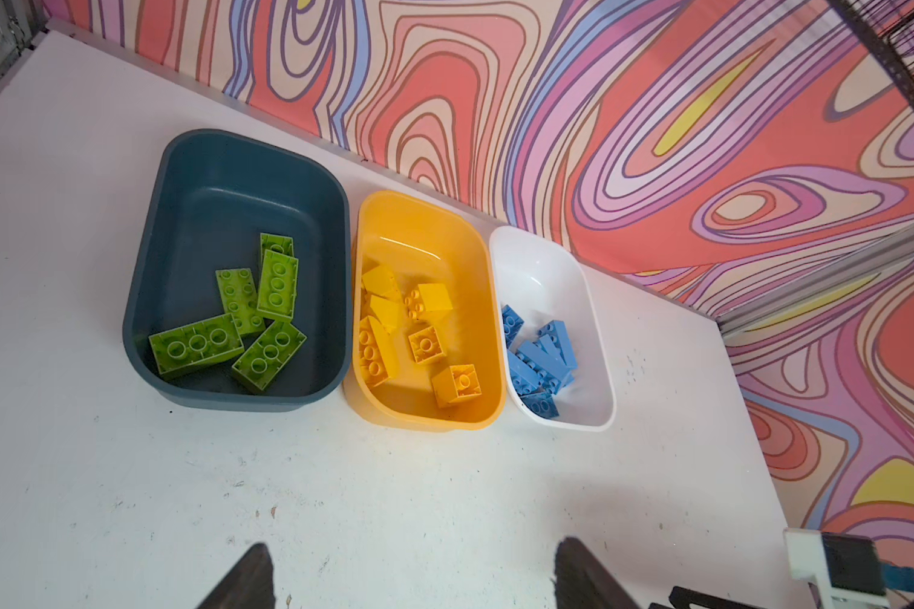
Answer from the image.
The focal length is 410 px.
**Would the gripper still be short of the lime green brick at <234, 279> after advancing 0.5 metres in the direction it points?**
no

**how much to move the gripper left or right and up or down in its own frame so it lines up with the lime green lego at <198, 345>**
left by 0.175 metres, then down by 0.073 metres

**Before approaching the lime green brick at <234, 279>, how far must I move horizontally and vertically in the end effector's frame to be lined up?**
left by 0.162 metres, then down by 0.040 metres

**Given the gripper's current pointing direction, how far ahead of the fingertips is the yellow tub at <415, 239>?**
0.444 metres

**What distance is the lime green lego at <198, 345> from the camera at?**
0.345 metres

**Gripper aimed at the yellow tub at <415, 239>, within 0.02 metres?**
no

